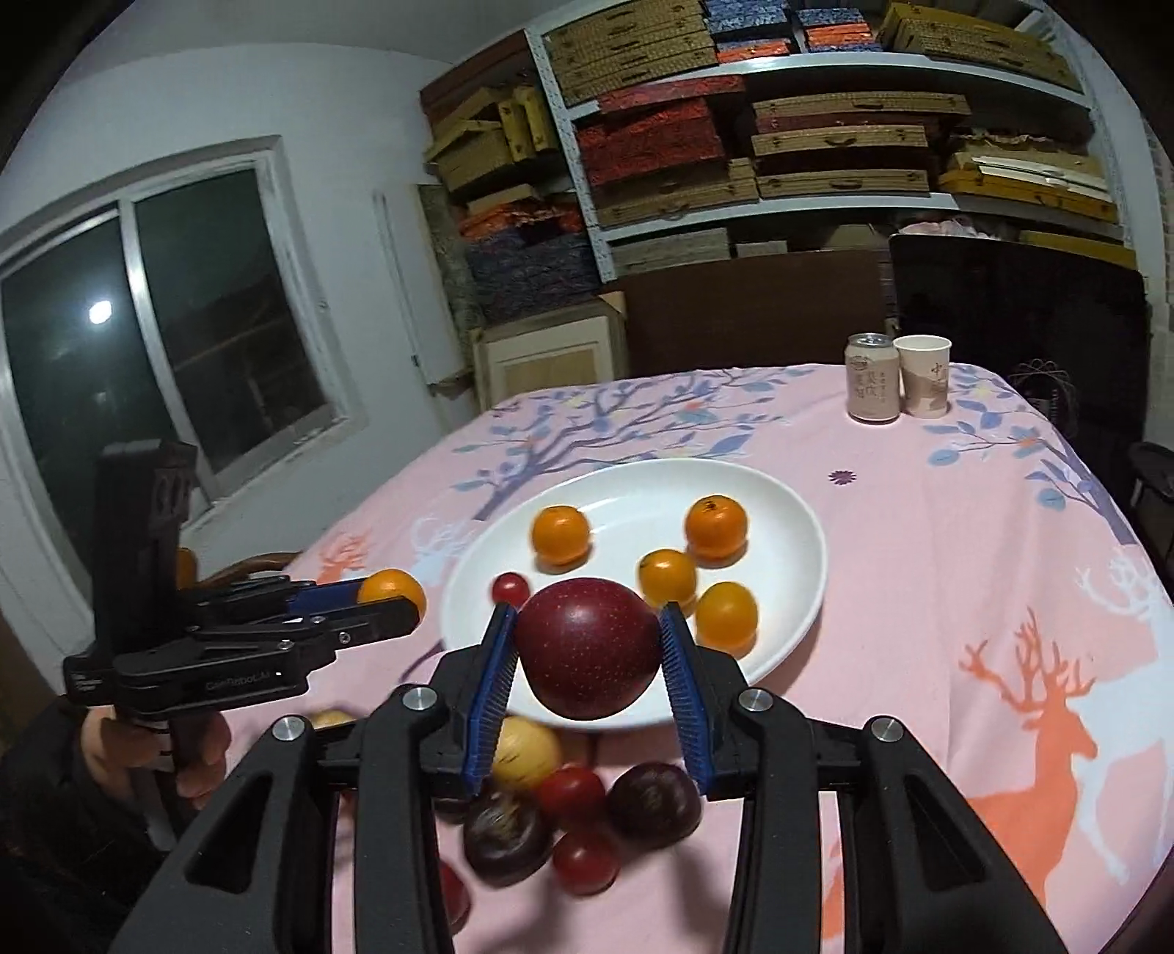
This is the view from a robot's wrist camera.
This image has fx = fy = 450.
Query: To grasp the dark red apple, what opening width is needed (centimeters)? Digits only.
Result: 3.7
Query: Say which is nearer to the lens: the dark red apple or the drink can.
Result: dark red apple
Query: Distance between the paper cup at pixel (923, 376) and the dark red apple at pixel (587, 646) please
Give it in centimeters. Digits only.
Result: 48.6
